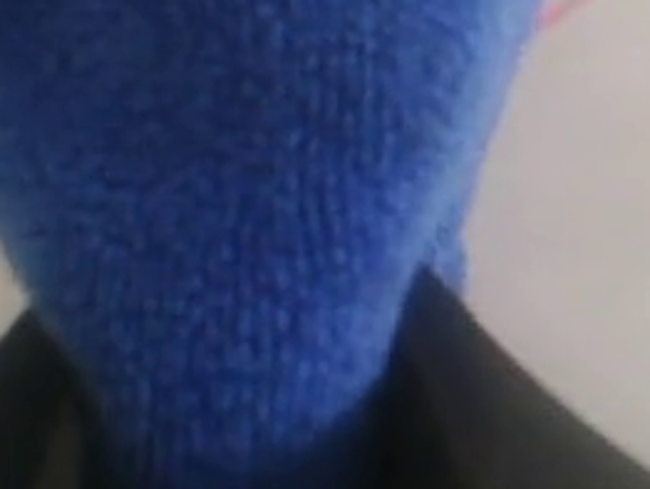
- Range to the spot at (470,420)? I need it in mm. Answer in JSON.
- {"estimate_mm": 86}
- Would the spot at (217,482) be more than 60 mm from the camera in this shot? Answer in JSON.
- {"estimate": true}
- Please verify whether the lens is less than 200 mm from the spot at (145,45). Answer in JSON.
- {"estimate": true}
- What's the range from the camera to the spot at (308,65)? I need it in mm. Answer in JSON.
- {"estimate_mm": 88}
- Find the distance between the spot at (385,239) and the camera. I need it in mm. Answer in JSON.
- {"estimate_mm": 94}
- How far does the camera sit from the spot at (65,145)? I need it in mm. Answer in JSON.
- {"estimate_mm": 90}
